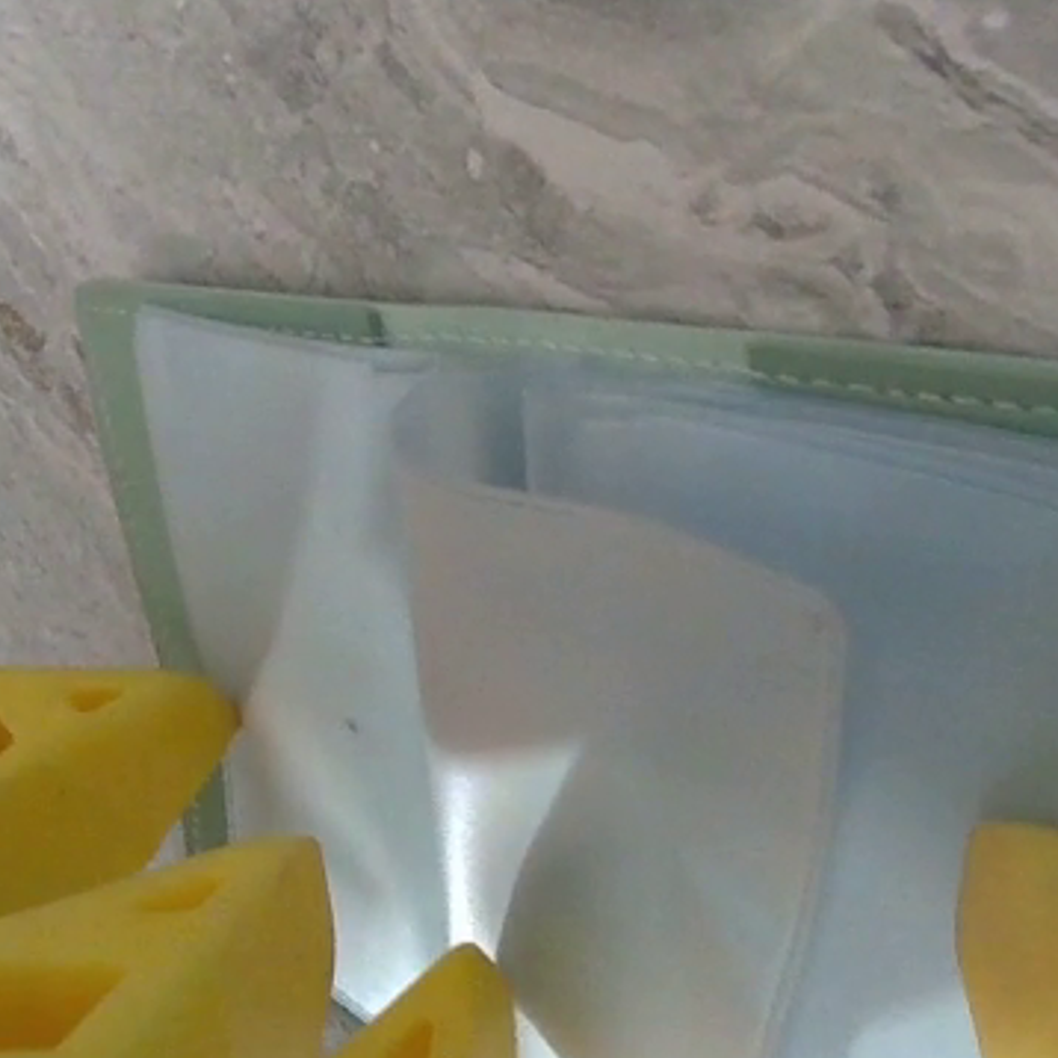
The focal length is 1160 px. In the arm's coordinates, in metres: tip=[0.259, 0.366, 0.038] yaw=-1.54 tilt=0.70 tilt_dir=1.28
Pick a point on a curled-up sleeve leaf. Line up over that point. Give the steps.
Curled-up sleeve leaf: at (633, 802)
Going straight down, the gripper lands at: (764, 795)
Error right in the image ≈ -0.015 m
Error up in the image ≈ -0.006 m
Image right, in the arm's axes = (cos(yaw), sin(yaw)) = (cos(-1.54), sin(-1.54)) = (0.031, -1.000)
Image up, in the arm's axes = (-sin(yaw), cos(yaw)) = (1.000, 0.031)
Move = error right × image right + error up × image up = -0.015 × (0.031, -1.000) + (-0.006) × (1.000, 0.031) = (-0.006, 0.015) m
Goal = tip + move = (0.259, 0.366) + (-0.006, 0.015) = (0.253, 0.381) m
Distance to move = √((-0.006)² + 0.015²) = 0.016 m
Lined up to begin with (within 0.02 m)? 0.016 < 0.02, so yes
